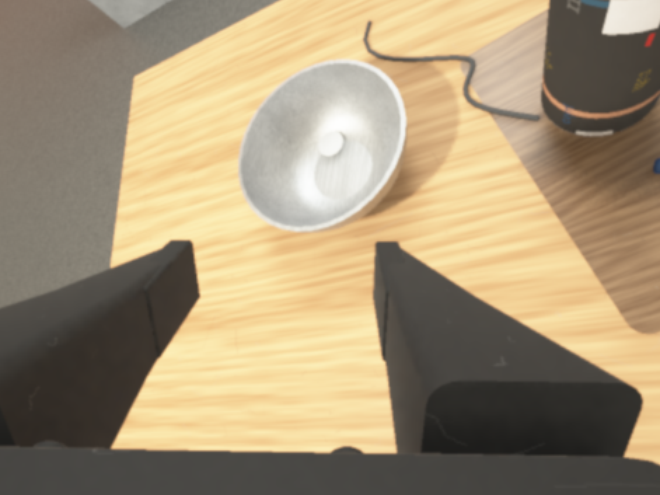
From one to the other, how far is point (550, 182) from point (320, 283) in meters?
0.181

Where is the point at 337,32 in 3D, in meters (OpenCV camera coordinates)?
(0.007, -0.215, 0.363)

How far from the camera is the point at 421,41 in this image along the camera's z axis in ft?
1.043

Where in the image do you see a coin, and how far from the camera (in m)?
(331, 143), 0.324 m

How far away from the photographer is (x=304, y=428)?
0.935 feet

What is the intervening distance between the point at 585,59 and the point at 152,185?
16.43 inches

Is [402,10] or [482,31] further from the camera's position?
[402,10]

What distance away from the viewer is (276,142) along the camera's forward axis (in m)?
0.325

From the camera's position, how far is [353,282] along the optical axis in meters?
0.294

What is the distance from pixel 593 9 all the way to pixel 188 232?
35.9 centimetres

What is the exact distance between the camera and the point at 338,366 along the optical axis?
0.284 meters

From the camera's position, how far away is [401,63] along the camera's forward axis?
0.321 meters

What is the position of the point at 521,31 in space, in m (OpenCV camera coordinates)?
(0.149, -0.167, 0.280)

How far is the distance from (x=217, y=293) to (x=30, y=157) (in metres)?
2.236

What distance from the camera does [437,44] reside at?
310 millimetres

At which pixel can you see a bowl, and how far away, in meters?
(297, 161), 0.333 meters

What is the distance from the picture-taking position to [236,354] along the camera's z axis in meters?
0.327
